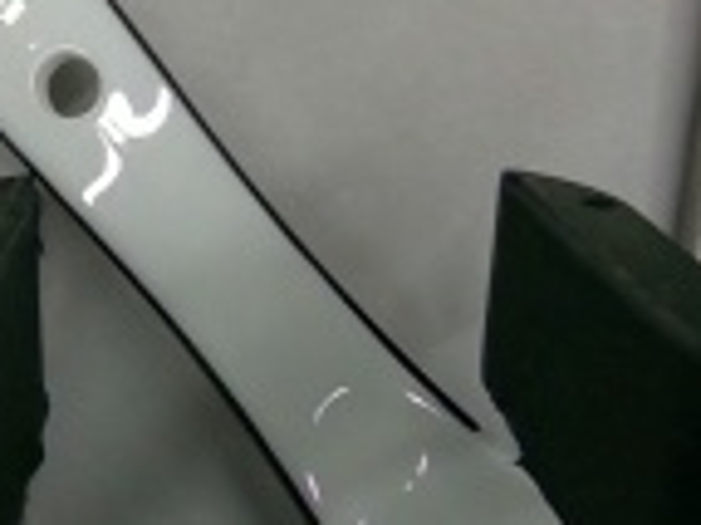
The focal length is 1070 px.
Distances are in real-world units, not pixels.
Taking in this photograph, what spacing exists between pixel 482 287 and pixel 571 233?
3.7 cm

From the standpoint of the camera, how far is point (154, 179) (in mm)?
98

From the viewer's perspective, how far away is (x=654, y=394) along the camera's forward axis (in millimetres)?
75

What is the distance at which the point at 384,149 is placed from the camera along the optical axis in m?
0.12

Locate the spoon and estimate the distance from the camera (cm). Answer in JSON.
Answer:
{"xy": [296, 331], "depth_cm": 10.1}

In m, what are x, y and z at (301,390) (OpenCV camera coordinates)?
(-0.005, 0.012, 0.101)

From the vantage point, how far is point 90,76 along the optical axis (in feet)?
0.32

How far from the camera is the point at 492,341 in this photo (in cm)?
10.1

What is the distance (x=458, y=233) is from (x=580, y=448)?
0.04 meters

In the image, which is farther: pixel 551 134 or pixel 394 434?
pixel 551 134

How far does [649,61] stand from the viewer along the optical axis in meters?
0.13

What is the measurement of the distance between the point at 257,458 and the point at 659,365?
0.05 metres

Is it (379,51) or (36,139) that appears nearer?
(36,139)

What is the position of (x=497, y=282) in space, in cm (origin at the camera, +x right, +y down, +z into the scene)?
(1.3, 0.2, 9.8)

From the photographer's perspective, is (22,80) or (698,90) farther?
(698,90)

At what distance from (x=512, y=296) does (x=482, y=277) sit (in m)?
0.03

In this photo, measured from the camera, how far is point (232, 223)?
0.10 m

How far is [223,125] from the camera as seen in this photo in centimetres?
11.3
